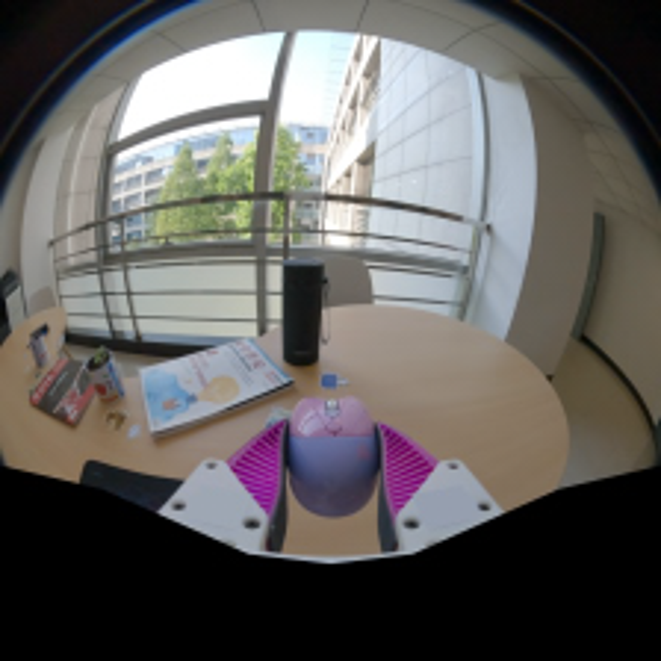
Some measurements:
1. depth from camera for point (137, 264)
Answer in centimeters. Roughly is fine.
149 centimeters
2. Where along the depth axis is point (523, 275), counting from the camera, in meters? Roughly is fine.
1.20 meters
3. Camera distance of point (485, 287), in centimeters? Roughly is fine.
160 centimeters
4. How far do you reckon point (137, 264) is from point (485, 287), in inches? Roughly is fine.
101 inches
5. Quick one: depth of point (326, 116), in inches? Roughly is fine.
52 inches
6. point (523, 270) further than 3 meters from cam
Nope
